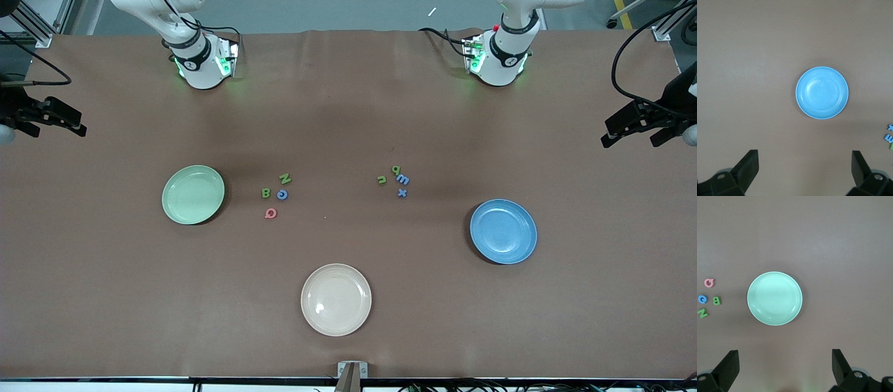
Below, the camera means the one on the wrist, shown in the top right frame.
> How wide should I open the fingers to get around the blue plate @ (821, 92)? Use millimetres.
201mm
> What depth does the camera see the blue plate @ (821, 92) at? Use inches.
24.4in
